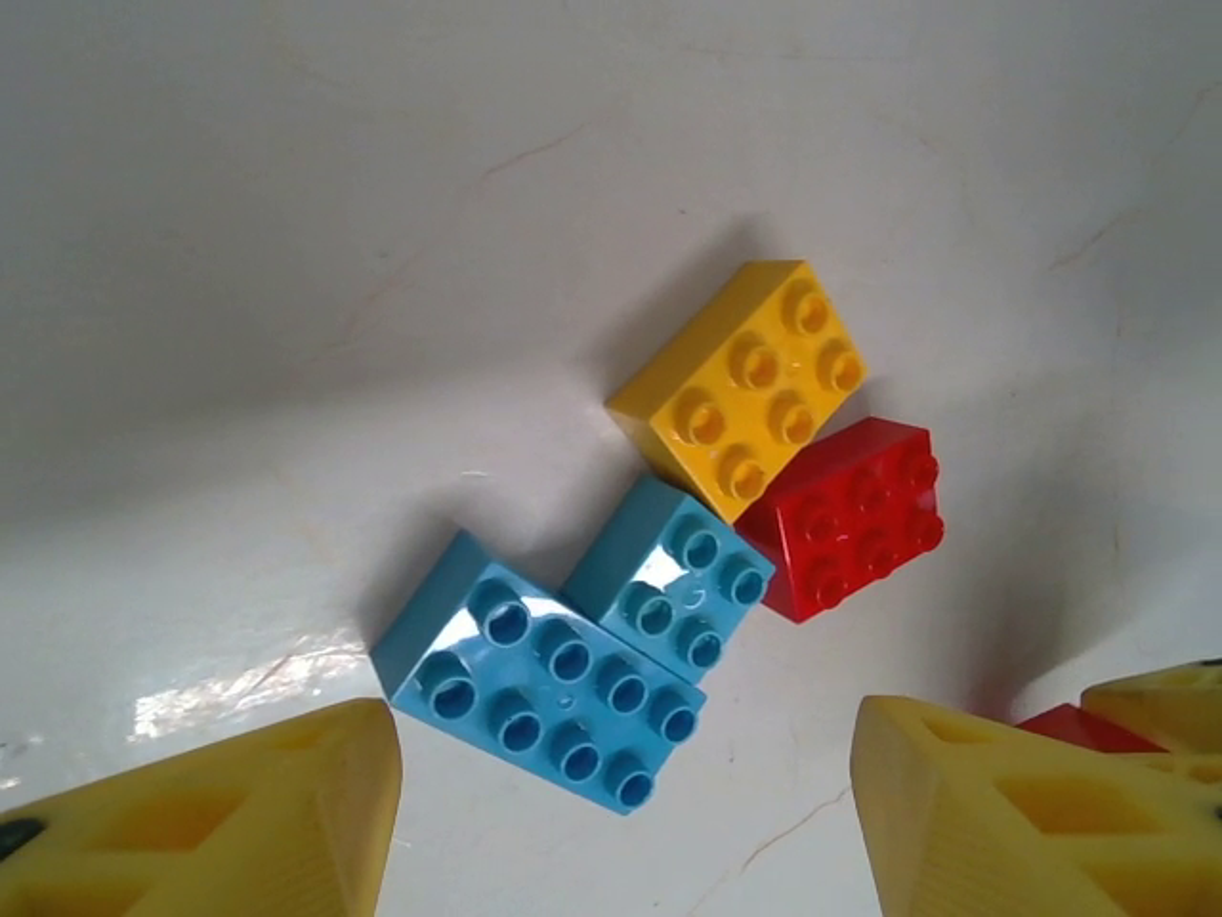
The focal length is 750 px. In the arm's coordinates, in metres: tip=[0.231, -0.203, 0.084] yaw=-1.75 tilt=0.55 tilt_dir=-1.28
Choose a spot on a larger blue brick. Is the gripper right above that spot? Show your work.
Larger blue brick: at (485, 658)
Where the gripper would land: (491, 602)
Offset right in the image ≈ -0.001 m
Offset up in the image ≈ -0.011 m
Image right, in the arm's axes = (cos(yaw), sin(yaw)) = (cos(-1.75), sin(-1.75)) = (-0.178, -0.984)
Image up, in the arm's axes = (-sin(yaw), cos(yaw)) = (0.984, -0.178)
Move = offset right × image right + offset up × image up = -0.001 × (-0.178, -0.984) + (-0.011) × (0.984, -0.178) = (-0.011, 0.003) m
Goal = tip + move = (0.231, -0.203) + (-0.011, 0.003) = (0.220, -0.200) m
Length of the move = √((-0.011)² + 0.003²) = 0.011 m
Lined up (within 0.02 m)? 0.011 < 0.02, so yes
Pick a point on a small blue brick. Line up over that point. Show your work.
Small blue brick: at (669, 577)
Where the gripper would land: (491, 602)
Offset right in the image ≈ 0.038 m
Offset up in the image ≈ -0.003 m
Image right, in the arm's axes = (cos(yaw), sin(yaw)) = (cos(-1.75), sin(-1.75)) = (-0.178, -0.984)
Image up, in the arm's axes = (-sin(yaw), cos(yaw)) = (0.984, -0.178)
Move = offset right × image right + offset up × image up = 0.038 × (-0.178, -0.984) + (-0.003) × (0.984, -0.178) = (-0.010, -0.037) m
Goal = tip + move = (0.231, -0.203) + (-0.010, -0.037) = (0.221, -0.240) m
Length of the move = √((-0.010)² + (-0.037)²) = 0.038 m
Already lined up (within 0.02 m)? 0.038 ≥ 0.02, so no
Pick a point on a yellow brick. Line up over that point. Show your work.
Yellow brick: at (745, 386)
Where the gripper would land: (491, 602)
Offset right in the image ≈ 0.055 m
Offset up in the image ≈ 0.035 m
Image right, in the arm's axes = (cos(yaw), sin(yaw)) = (cos(-1.75), sin(-1.75)) = (-0.178, -0.984)
Image up, in the arm's axes = (-sin(yaw), cos(yaw)) = (0.984, -0.178)
Move = offset right × image right + offset up × image up = 0.055 × (-0.178, -0.984) + 0.035 × (0.984, -0.178) = (0.025, -0.060) m
Goal = tip + move = (0.231, -0.203) + (0.025, -0.060) = (0.256, -0.263) m
Length of the move = √(0.025² + (-0.060)²) = 0.065 m
Already lined up (within 0.02 m)? 0.065 ≥ 0.02, so no
